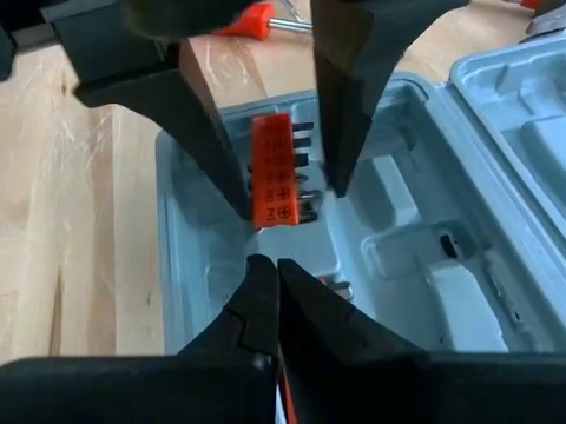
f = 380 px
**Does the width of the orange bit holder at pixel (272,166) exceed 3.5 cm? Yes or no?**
no

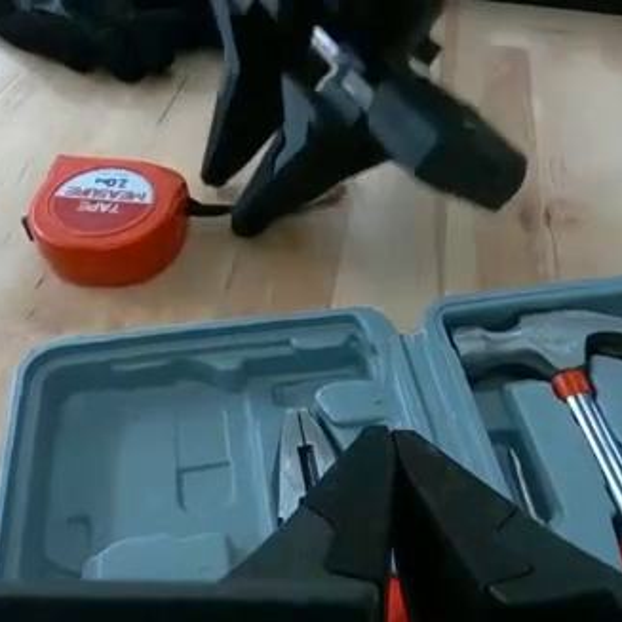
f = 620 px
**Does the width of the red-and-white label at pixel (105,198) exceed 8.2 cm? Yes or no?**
no

